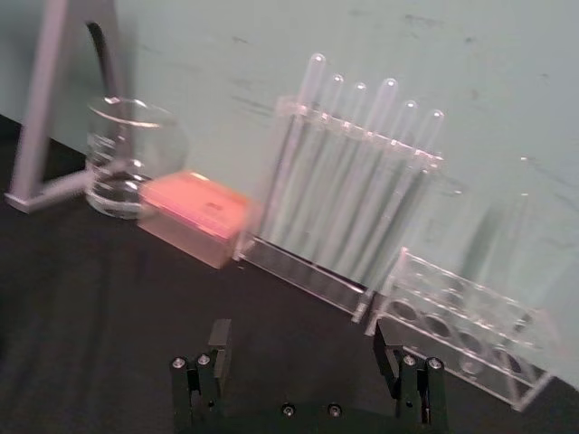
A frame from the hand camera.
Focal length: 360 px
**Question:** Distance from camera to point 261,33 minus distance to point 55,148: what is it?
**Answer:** -13.6 cm

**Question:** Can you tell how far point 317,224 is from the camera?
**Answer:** 43.5 cm

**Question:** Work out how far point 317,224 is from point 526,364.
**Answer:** 26.8 cm

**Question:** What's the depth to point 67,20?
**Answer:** 33.2 cm

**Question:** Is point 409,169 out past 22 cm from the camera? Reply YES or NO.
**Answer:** YES

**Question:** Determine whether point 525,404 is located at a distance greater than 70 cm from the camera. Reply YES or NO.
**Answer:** NO

